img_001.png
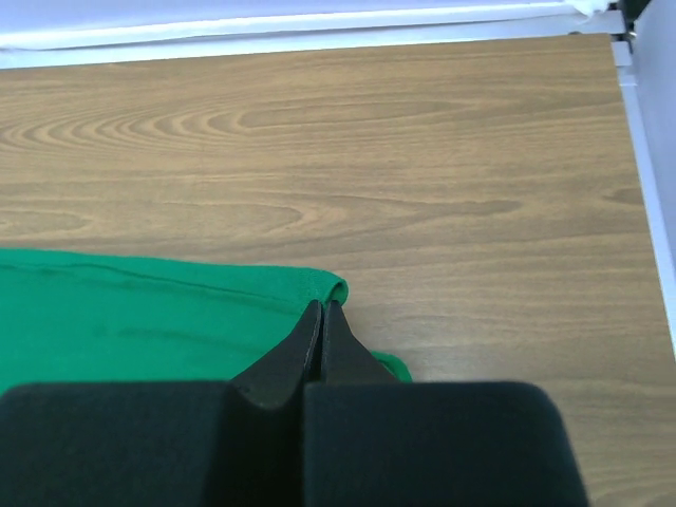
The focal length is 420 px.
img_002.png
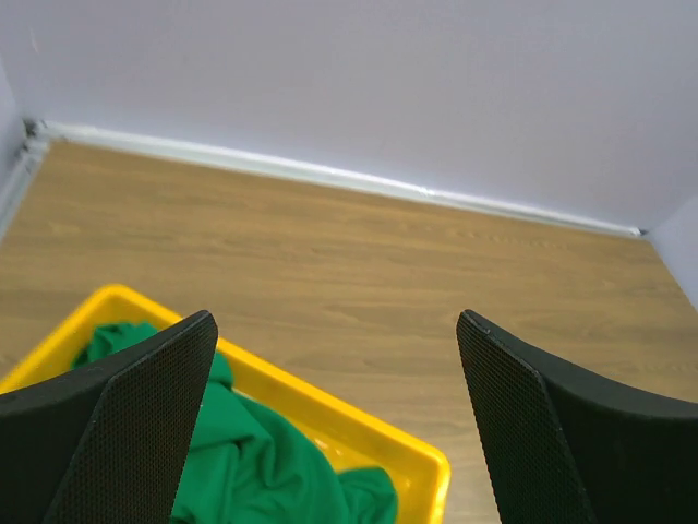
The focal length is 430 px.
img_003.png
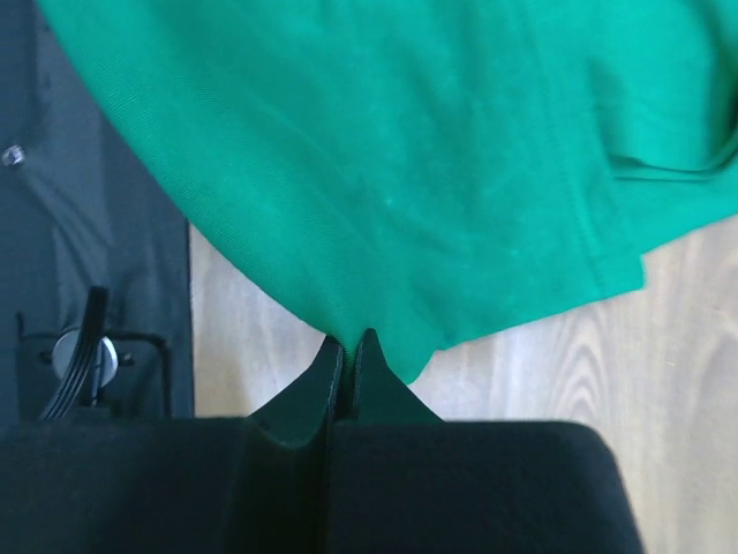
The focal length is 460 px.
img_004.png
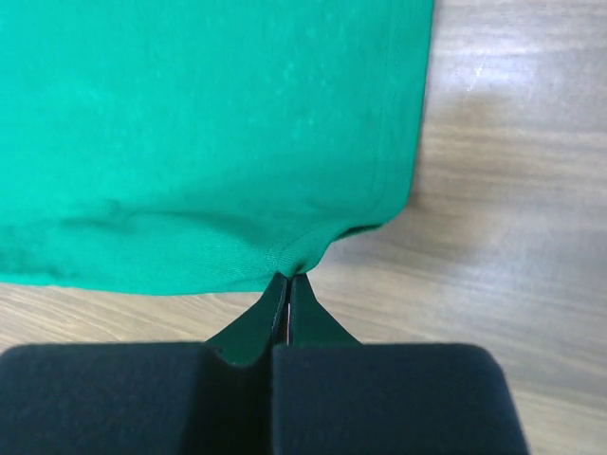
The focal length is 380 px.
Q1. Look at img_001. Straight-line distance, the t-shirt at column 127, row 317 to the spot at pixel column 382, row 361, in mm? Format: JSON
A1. {"value_mm": 155}

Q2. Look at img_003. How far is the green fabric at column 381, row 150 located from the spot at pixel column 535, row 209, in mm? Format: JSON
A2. {"value_mm": 75}

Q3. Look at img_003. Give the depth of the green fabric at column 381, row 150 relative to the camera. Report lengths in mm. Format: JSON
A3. {"value_mm": 207}

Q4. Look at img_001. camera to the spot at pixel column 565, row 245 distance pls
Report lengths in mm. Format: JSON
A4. {"value_mm": 244}

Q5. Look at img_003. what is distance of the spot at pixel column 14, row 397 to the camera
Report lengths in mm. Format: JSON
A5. {"value_mm": 219}

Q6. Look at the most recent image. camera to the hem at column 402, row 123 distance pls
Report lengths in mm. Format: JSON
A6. {"value_mm": 187}

